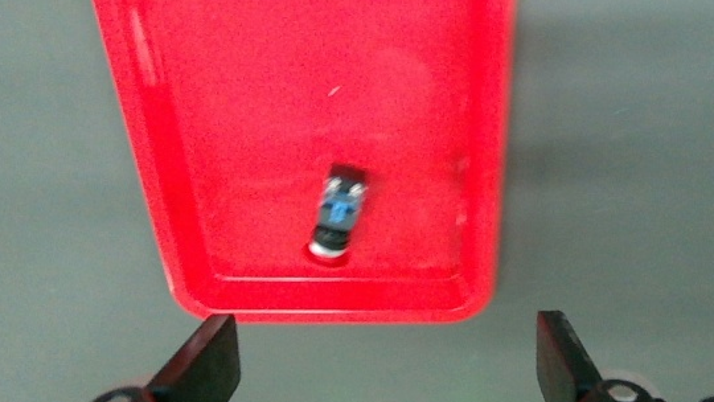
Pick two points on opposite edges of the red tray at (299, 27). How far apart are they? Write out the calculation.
Real size ≈ 26.7 cm
Edge pixels: (120, 100), (507, 100)
Apparent size = 507 − 120 = 387 px
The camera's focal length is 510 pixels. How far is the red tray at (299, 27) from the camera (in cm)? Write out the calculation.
Depth = focal length × real size / apparent size = 510 × 26.7 / 387 = 35.2 cm
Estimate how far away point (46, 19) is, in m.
0.355
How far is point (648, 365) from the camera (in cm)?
48.9
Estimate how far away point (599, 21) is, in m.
0.355
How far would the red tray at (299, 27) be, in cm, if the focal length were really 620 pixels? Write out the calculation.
Depth = focal length × real size / apparent size = 620 × 26.7 / 387 = 42.8 cm
